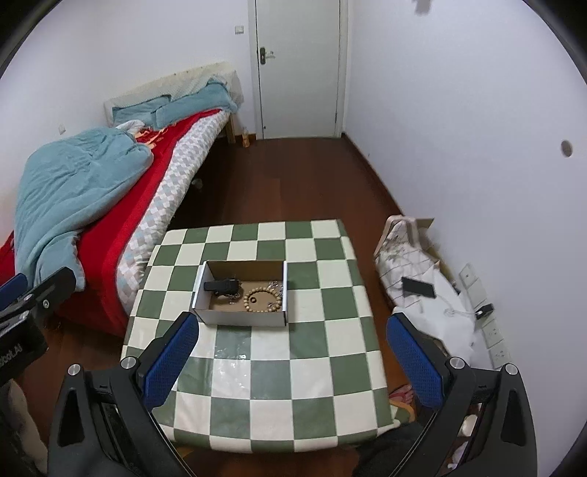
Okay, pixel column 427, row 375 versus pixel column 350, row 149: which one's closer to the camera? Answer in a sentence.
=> Pixel column 427, row 375 is in front.
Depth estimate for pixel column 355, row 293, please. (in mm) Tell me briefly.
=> 490 mm or so.
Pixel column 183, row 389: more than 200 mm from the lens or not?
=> Yes
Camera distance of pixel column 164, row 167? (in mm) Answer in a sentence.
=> Pixel column 164, row 167 sits about 867 mm away.
